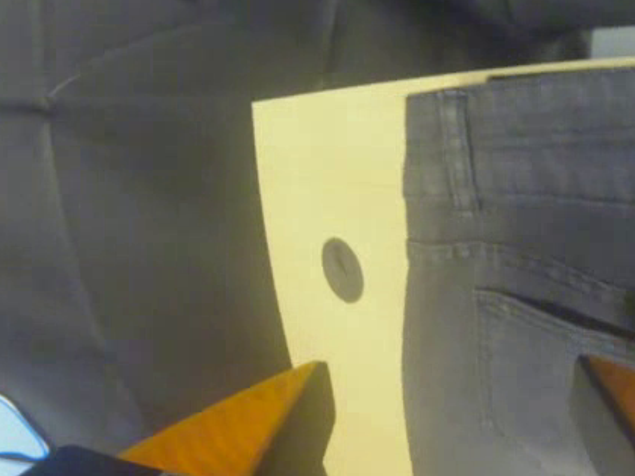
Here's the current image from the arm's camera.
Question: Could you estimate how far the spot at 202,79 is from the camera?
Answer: 49.3 cm

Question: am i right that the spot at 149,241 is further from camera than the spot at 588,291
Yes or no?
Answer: Yes

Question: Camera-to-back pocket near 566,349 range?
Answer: 16.0 cm

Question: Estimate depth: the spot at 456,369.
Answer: 22.7 cm

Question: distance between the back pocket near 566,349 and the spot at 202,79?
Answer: 46.5 cm

